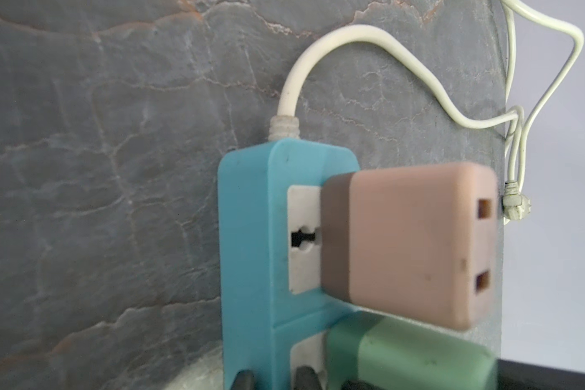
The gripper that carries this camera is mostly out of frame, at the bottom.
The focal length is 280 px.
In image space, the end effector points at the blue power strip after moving up.
